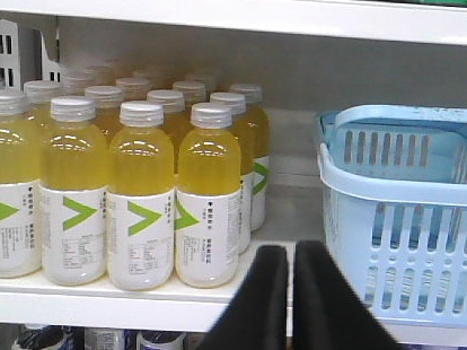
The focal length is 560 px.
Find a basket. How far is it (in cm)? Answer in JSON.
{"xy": [426, 195], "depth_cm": 46.5}
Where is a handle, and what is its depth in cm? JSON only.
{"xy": [363, 113], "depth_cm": 47.8}
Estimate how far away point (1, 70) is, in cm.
84.1
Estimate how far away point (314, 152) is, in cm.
87.0
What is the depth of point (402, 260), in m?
0.50
